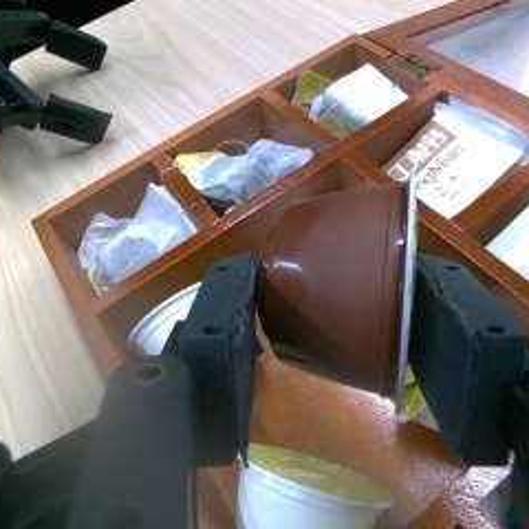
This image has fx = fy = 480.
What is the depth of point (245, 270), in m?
0.096
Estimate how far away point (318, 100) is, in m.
0.253
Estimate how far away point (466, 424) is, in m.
0.075
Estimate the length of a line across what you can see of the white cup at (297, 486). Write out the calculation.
Physical size ~ 4.7 cm
Edge pixels: (239, 486), (380, 486)
Size in pixels = 380 - 239 = 141 px
